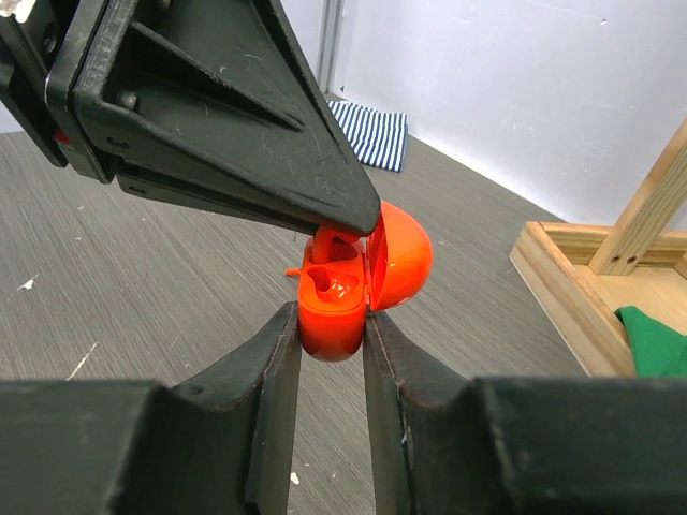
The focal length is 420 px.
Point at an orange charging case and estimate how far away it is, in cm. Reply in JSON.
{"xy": [347, 274], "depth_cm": 13.1}
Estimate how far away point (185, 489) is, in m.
0.049
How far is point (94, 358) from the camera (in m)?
0.312
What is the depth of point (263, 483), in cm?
7.5
